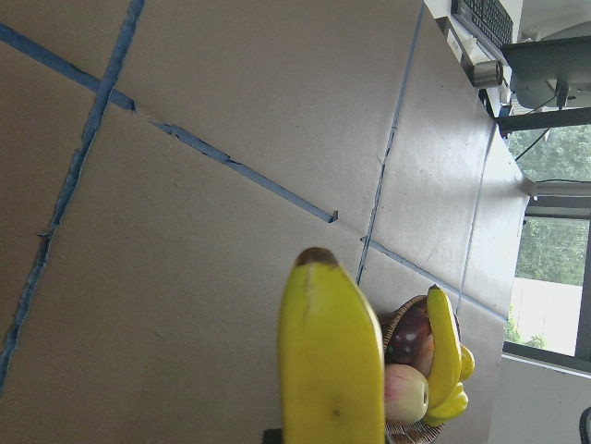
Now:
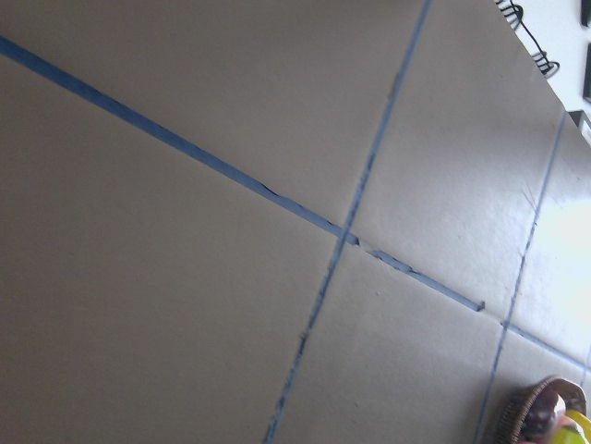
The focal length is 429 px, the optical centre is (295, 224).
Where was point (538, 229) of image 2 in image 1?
[399, 135]
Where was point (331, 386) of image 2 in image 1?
[105, 307]
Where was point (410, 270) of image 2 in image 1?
[227, 159]
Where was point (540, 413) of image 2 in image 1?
[407, 336]
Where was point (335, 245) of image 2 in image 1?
[92, 104]
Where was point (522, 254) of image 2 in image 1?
[381, 161]
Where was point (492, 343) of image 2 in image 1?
[352, 261]
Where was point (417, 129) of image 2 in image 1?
out of view
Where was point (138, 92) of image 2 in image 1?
out of view
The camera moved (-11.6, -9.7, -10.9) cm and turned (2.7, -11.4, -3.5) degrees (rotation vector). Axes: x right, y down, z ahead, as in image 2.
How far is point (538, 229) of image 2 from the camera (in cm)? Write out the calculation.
In image 1: (399, 135)
Lens distortion: small
Without the rotation = (399, 135) rotated by (-2.7, 11.4, 3.5) degrees = (499, 160)
Parallax in y = 160 - 229 = -69 px
Pixels from centre = 160 - 224 = -64 px
Depth = (focal length * move down - pixels from centre * move ahead) / parallax = (429 * (-9.7) - (-64) * (-10.9)) / (-69) = (-4161.3 - 697.6) / (-69) = -4858.9 / (-69) = 70.4 cm
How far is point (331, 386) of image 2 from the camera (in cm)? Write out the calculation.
In image 1: (105, 307)
Lens distortion: small
Without the rotation = (105, 307) rotated by (-2.7, 11.4, 3.5) degrees = (194, 313)
Parallax in x = 194 - 331 = -137 px
Pixels from centre = 194 - 295 = -101 px
Depth = (focal length * move right - pixels from centre * move ahead) / parallax = (429 * (-11.6) - (-101) * (-10.9)) / (-137) = (-4976.4 - 1100.9) / (-137) = -6077.3 / (-137) = 44.4 cm
